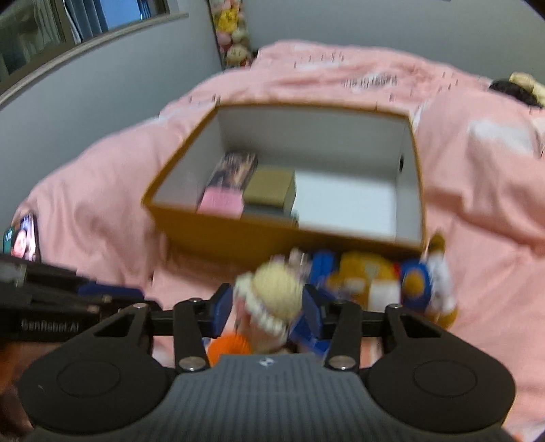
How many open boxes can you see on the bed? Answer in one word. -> One
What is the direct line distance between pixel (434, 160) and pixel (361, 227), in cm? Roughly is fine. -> Roughly 14 centimetres in a straight line.
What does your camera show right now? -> A black gripper is in front of a bed with pink bedding, where some soft toys lie beside an open box with a few small items inside.
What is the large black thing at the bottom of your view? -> It's a gripper, with its two fingers pointing up into the picture.
